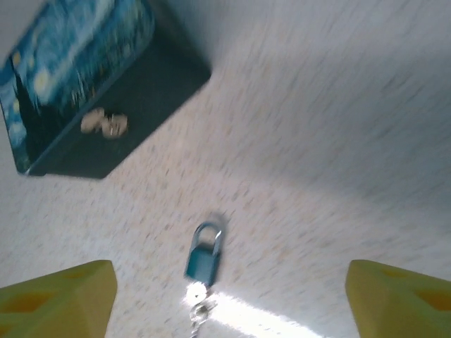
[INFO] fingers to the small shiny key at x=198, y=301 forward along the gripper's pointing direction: 8.2 cm.
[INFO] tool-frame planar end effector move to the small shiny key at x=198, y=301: Left by 2.4 cm, then down by 11.7 cm.
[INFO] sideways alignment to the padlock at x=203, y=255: Left by 2.0 cm.
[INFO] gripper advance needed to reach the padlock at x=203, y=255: 9.3 cm.
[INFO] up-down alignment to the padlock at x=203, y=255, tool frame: Down by 7.9 cm.
